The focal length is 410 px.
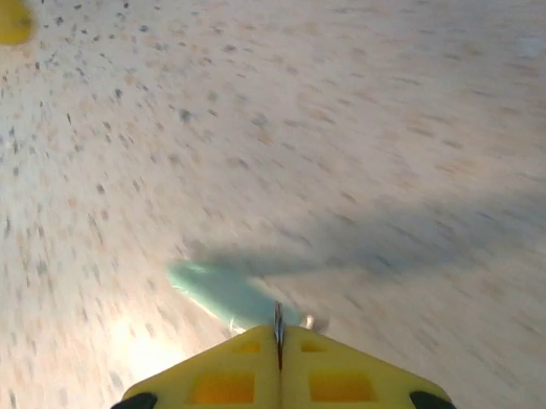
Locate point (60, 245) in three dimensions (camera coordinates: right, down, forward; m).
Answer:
(-0.076, 0.014, 0.145)

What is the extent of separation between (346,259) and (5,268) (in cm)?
12.1

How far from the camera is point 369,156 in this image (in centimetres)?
13.4

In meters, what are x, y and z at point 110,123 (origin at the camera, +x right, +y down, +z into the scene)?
(-0.059, -0.029, 0.149)

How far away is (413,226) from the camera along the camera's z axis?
12.9 cm

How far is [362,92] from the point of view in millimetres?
137

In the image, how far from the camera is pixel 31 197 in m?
0.15

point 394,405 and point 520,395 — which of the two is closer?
point 394,405

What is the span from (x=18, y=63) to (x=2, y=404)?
4.92 inches

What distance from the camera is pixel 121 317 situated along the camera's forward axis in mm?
139

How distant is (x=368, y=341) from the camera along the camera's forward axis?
12.7 centimetres

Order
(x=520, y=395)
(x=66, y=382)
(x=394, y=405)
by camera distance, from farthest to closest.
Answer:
(x=66, y=382), (x=520, y=395), (x=394, y=405)

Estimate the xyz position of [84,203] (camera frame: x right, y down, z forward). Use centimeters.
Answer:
(-6.7, 0.0, 14.6)

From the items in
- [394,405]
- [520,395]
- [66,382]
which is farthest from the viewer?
[66,382]

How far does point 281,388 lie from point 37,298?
115 millimetres

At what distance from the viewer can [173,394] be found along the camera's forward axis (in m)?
0.06

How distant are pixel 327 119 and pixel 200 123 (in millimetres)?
44

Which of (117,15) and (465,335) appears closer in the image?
(465,335)

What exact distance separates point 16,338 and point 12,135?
74mm

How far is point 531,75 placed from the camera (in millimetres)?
129

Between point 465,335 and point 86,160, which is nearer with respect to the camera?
point 465,335

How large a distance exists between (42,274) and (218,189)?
0.07 meters

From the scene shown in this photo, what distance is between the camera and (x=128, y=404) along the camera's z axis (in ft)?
0.20
